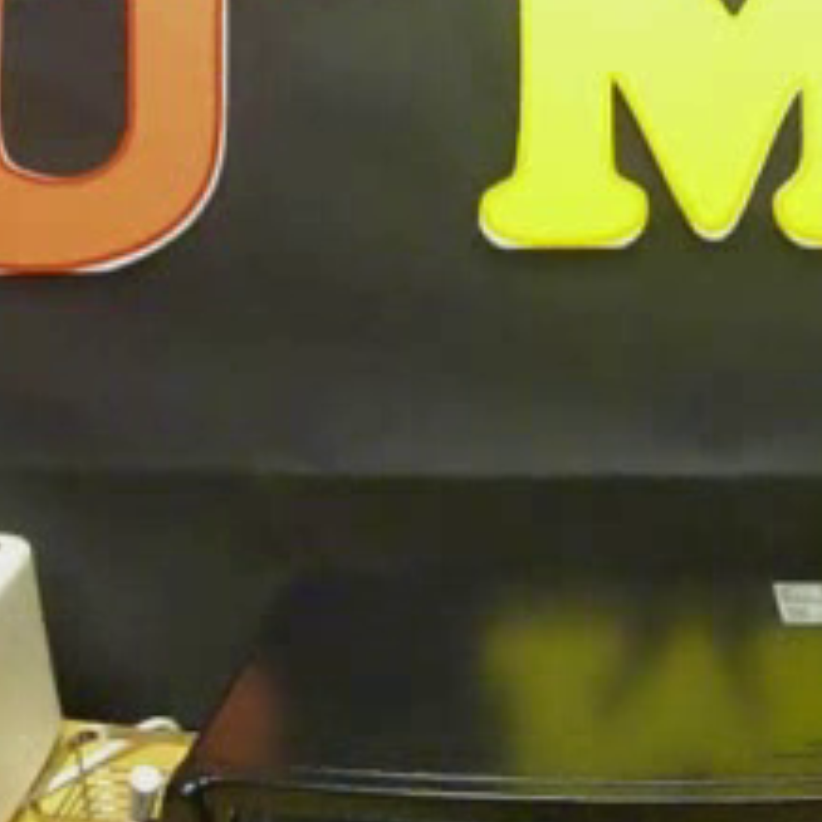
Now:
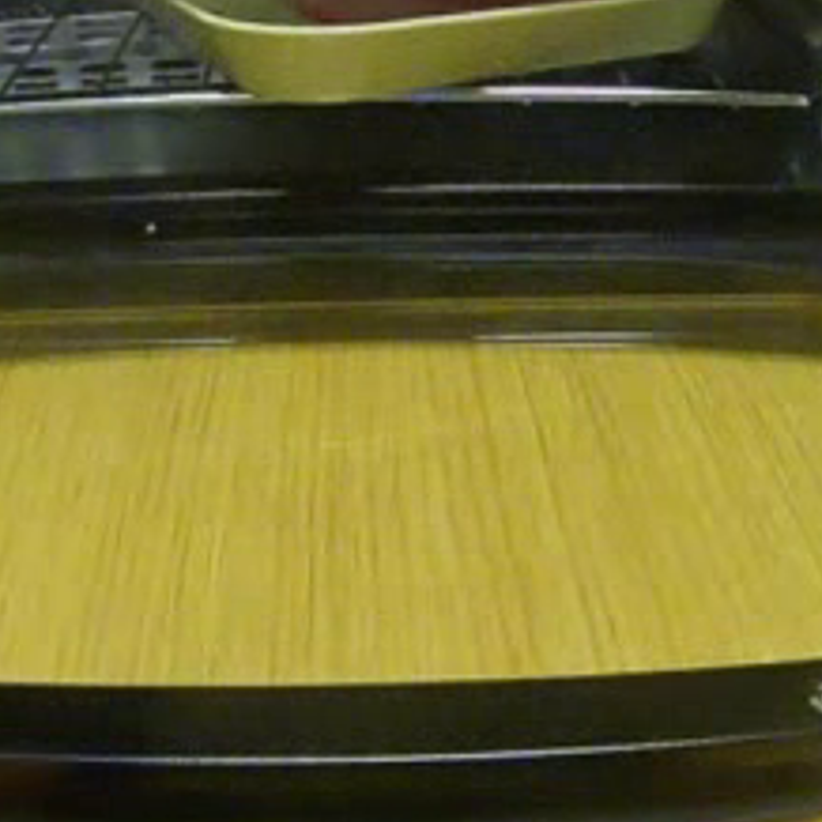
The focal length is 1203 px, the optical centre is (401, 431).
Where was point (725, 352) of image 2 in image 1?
out of view
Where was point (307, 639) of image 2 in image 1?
out of view
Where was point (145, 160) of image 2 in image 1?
out of view
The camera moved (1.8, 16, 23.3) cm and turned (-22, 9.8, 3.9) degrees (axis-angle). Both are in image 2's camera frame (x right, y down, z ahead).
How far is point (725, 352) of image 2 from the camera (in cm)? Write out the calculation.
Same point in image 1: out of view, so can't triangulate
Depth ≈ 25.6 cm
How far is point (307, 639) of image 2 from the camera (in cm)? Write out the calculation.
Same point in image 1: out of view, so can't triangulate
Depth ≈ 18.8 cm
